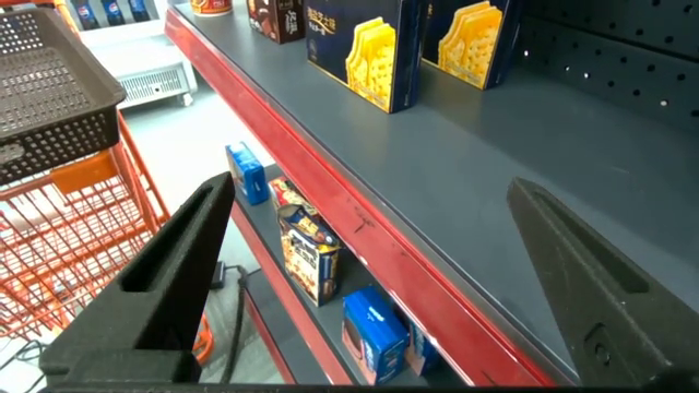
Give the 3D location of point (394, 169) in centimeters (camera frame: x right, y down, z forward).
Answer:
(3.9, -2.3, 29.7)

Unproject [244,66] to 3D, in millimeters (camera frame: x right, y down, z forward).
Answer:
(-130, -164, 442)

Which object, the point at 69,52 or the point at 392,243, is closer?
the point at 392,243

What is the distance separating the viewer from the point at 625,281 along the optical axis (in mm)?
81

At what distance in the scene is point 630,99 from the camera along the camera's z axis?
1.168 feet

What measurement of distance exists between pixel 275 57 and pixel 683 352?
476mm

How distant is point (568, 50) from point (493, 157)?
187 mm

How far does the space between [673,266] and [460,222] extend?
13.7 centimetres

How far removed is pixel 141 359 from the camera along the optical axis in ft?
0.200

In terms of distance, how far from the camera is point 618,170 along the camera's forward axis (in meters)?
0.300

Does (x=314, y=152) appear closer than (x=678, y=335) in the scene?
No

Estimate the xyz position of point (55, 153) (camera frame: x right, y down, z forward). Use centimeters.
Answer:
(-40.0, -6.0, 48.1)

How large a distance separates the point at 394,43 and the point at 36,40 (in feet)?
2.801

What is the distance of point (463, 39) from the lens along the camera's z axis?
38.9cm

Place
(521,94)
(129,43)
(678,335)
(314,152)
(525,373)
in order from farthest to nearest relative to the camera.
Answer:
(129,43), (521,94), (314,152), (525,373), (678,335)

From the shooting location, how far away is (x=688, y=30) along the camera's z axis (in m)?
0.308

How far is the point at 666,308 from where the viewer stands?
0.236ft

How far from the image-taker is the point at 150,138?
166.7 cm

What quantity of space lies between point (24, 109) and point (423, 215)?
0.719 metres

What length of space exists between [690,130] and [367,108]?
11.97 inches

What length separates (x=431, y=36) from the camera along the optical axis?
42.0cm

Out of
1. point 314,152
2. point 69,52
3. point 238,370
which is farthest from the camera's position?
point 238,370

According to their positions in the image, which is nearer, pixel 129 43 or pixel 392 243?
pixel 392 243
